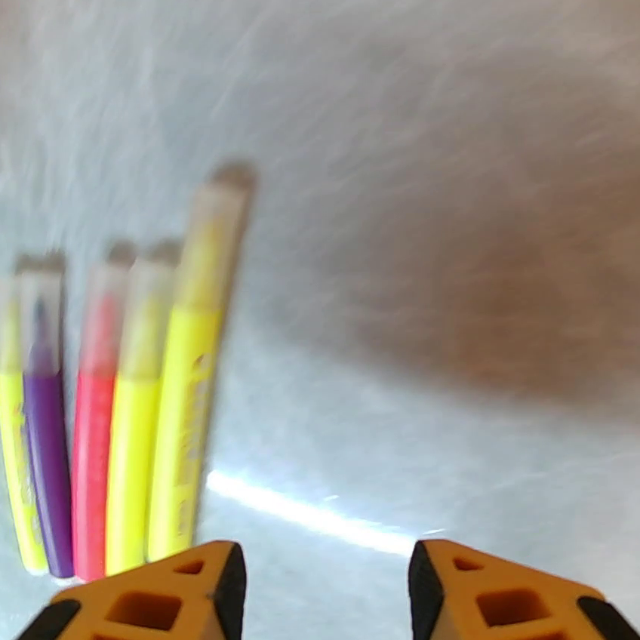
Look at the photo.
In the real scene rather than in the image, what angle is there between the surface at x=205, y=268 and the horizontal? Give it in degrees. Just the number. 9
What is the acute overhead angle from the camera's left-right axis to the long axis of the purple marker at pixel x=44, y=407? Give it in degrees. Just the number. 90
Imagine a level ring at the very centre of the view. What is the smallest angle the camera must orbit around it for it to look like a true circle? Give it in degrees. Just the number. 14
